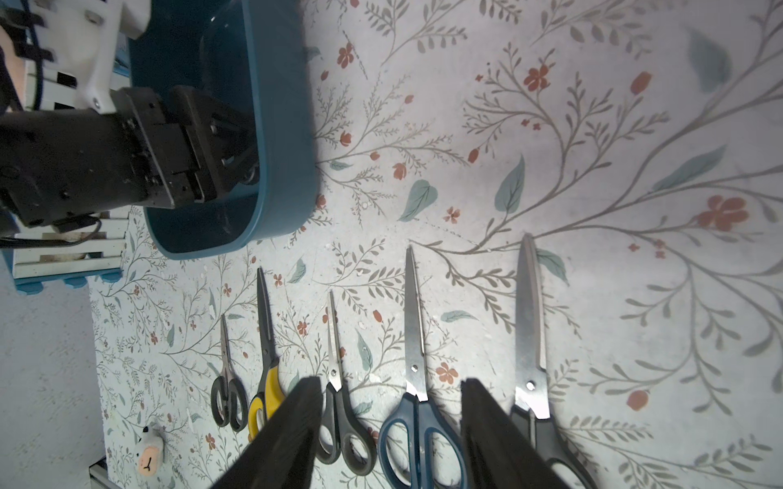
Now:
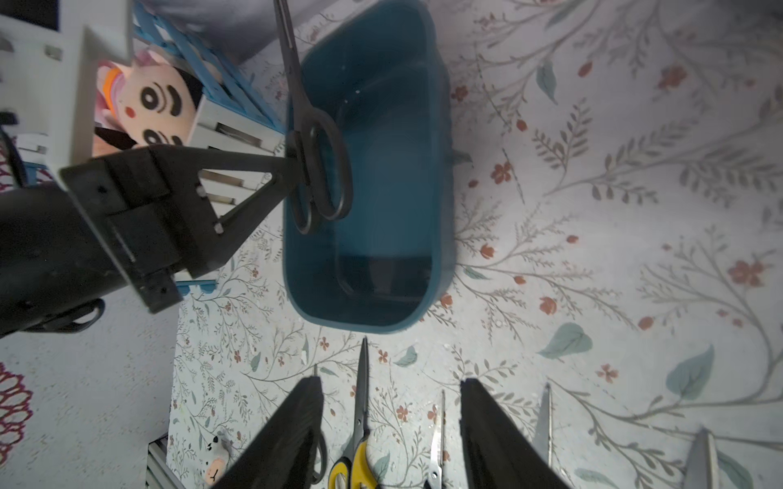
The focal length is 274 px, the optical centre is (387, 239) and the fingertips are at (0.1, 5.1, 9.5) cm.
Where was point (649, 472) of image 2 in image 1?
[493, 292]
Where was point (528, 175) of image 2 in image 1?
[367, 49]
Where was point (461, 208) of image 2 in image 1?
[318, 104]
